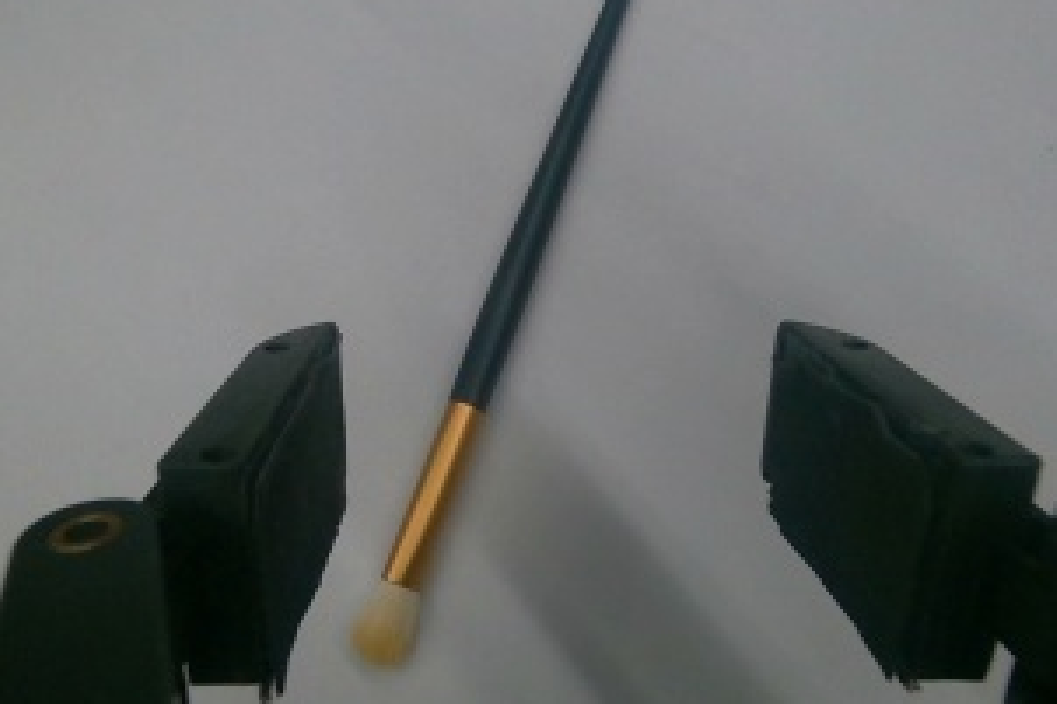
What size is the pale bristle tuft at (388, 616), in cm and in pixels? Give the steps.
Actual size ≈ 1.4 cm
Opposite edges: (376, 664), (396, 586)
Apparent size = √((396 - 376)² + (664 - 586)²) = 81 px
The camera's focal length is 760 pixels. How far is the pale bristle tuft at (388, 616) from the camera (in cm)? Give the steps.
Distance = focal length · actual size / apparent size = 760 · 1.4 / 81 = 13.1 cm
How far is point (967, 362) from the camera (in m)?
0.14
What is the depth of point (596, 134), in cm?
16.9
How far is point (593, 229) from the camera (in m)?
0.16
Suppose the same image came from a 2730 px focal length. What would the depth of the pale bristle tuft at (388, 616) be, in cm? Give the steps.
Distance = focal length · actual size / apparent size = 2730 · 1.4 / 81 = 47.2 cm
